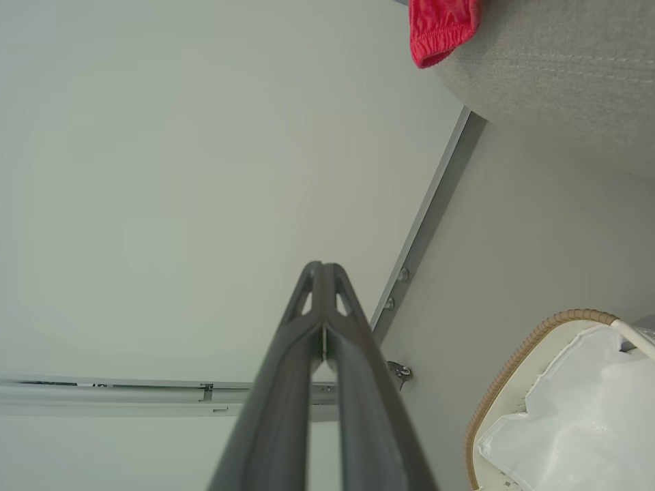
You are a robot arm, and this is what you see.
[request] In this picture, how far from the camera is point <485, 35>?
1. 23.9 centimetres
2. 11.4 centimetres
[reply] 1.
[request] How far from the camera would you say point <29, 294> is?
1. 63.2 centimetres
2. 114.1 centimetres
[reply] 1.
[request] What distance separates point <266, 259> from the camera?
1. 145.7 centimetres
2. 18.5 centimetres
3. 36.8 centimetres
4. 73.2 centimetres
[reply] 4.
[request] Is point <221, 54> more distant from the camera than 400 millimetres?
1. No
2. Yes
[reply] 2.
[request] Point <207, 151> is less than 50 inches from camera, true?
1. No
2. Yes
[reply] 2.
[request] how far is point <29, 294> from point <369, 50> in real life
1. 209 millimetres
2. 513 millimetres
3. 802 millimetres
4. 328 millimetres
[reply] 3.
